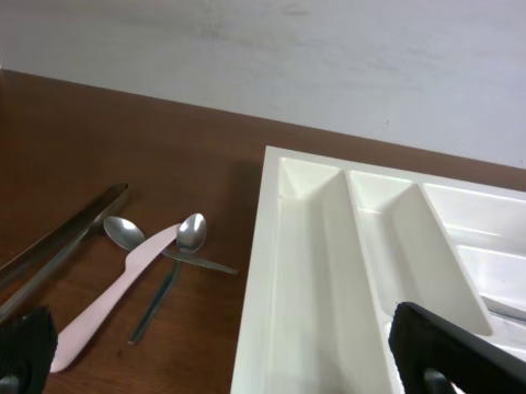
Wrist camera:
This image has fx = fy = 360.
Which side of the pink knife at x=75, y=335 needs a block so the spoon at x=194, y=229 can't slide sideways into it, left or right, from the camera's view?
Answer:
Right.
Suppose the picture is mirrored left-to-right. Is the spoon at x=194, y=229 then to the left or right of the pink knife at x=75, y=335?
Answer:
Left.
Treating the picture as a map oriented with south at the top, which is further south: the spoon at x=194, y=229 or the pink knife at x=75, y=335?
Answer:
The spoon.
